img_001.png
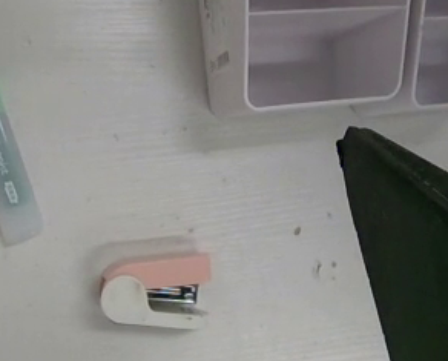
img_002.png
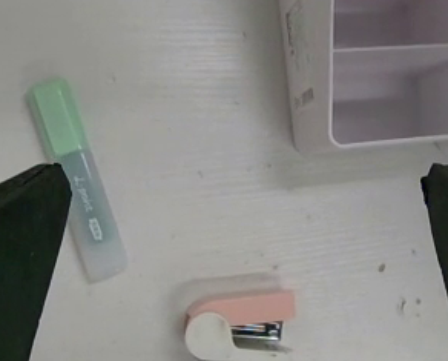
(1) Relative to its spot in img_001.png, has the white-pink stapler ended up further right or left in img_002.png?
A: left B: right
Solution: B
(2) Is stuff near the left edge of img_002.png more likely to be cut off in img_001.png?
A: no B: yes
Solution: B
